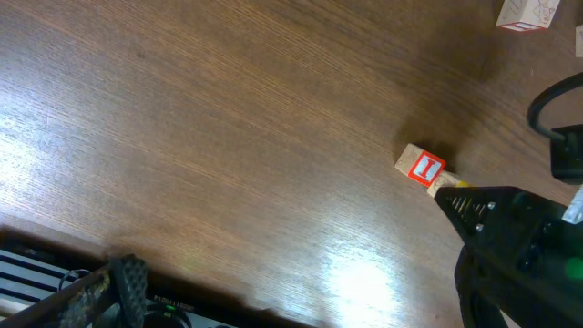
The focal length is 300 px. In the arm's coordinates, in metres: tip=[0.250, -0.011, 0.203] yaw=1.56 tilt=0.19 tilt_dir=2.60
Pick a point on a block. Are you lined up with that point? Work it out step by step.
Block: pixel (526, 15)
Going straight down, the gripper lands at: (270, 136)
Error right in the picture ≈ 0.225 m
Error up in the picture ≈ 0.113 m
Picture right, in the arm's axes = (cos(yaw), sin(yaw)) = (cos(1.56), sin(1.56)) = (0.011, 1.000)
Picture up, in the arm's axes = (-sin(yaw), cos(yaw)) = (-1.000, 0.011)
Move = error right · picture right + error up · picture up = 0.225 · (0.011, 1.000) + 0.113 · (-1.000, 0.011) = (-0.111, 0.226) m
Goal = tip + move = (0.250, -0.011) + (-0.111, 0.226) = (0.139, 0.215) m
Distance to move = √((-0.111)² + 0.226²) = 0.252 m
Lined up (within 0.02 m)? 0.252 ≥ 0.02, so no
